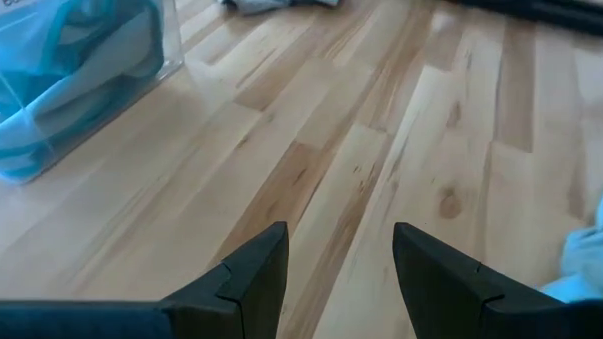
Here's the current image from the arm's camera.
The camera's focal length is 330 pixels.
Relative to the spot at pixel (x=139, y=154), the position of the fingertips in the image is lower.
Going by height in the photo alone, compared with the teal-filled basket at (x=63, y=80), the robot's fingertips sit lower.
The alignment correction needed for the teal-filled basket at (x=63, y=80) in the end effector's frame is 21.1 cm left and 4.5 cm up.
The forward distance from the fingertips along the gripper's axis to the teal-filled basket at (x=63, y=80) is 17.0 cm.
